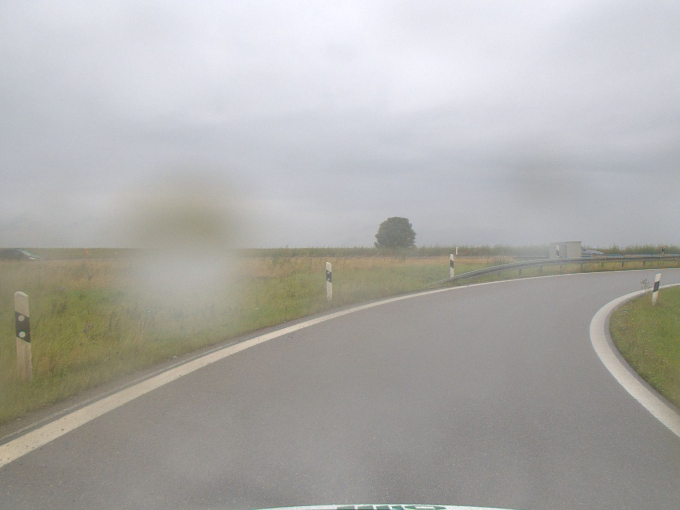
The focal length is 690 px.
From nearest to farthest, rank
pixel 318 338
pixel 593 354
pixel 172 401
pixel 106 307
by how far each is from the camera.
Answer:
pixel 172 401, pixel 593 354, pixel 318 338, pixel 106 307

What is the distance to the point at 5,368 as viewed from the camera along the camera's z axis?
8.50 m

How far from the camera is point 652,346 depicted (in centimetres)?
1097

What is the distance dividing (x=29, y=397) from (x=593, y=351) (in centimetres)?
796

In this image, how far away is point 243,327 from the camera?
1161 cm

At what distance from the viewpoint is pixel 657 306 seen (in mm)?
17079

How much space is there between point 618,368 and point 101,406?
6.62 m

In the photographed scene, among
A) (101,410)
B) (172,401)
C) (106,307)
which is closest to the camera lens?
(101,410)

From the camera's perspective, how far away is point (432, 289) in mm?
21469

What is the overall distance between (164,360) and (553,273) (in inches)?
979

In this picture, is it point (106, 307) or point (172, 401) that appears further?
point (106, 307)

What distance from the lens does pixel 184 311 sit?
15036 millimetres

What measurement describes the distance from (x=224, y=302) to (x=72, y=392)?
1027cm

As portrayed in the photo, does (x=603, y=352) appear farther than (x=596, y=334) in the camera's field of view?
No

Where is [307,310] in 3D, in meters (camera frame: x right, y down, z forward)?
(-0.70, 1.13, 14.88)

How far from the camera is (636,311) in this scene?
52.1ft

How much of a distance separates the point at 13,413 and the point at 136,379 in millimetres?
1630

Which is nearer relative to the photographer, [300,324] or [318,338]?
[318,338]

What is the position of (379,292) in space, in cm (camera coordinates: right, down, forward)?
(113, 102, 1956)

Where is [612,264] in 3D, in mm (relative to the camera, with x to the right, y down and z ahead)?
(14393, 514, 35969)

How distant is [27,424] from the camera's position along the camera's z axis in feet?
20.3

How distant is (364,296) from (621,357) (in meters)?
9.07

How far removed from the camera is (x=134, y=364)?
812 centimetres
